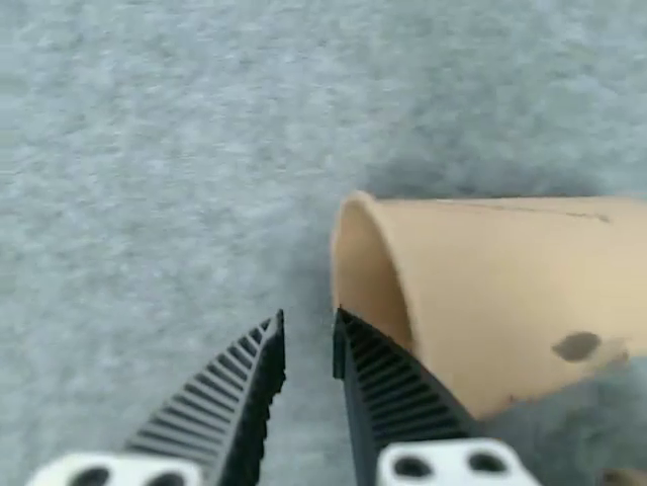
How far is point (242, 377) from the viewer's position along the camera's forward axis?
101 millimetres

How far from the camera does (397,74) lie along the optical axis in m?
0.173

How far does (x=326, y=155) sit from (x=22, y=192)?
0.113 meters

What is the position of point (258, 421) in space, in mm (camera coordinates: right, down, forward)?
(-12, 40, 102)

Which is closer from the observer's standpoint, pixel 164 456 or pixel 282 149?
pixel 164 456

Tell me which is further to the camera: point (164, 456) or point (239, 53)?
point (239, 53)

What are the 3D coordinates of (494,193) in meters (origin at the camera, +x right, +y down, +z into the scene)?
(0.069, -0.017, 0.176)

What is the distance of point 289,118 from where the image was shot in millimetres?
171

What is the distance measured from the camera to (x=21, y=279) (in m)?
0.164

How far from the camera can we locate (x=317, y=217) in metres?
0.166

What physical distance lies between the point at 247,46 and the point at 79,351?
0.127m

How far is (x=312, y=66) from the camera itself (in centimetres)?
17.5

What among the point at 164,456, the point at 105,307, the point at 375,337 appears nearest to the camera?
the point at 164,456

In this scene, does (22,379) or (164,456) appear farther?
(22,379)

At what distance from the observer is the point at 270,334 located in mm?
115

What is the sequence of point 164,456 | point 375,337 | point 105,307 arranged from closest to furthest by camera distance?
point 164,456 < point 375,337 < point 105,307

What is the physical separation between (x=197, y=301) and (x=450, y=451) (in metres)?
0.106

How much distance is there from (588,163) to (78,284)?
0.194m

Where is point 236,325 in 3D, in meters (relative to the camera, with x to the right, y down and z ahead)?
(-0.027, 0.030, 0.160)

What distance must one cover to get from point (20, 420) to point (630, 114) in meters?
0.245

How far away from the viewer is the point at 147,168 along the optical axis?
0.170 metres

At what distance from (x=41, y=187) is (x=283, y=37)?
0.107 meters

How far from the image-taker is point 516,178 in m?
0.176
